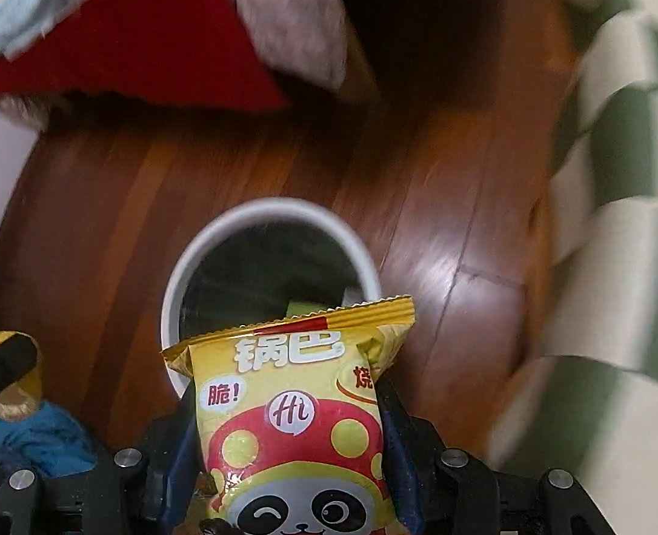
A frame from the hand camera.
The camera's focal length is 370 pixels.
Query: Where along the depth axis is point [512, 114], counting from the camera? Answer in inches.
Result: That's 23.5 in.
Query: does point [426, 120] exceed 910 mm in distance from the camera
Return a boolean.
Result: false
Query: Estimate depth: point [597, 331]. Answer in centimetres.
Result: The camera is 13.1 cm from point [597, 331].
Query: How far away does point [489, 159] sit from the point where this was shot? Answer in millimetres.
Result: 594 mm or so.
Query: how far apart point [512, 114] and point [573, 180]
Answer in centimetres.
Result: I get 46.7 cm.
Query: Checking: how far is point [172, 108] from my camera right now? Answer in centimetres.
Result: Around 94.9 cm.
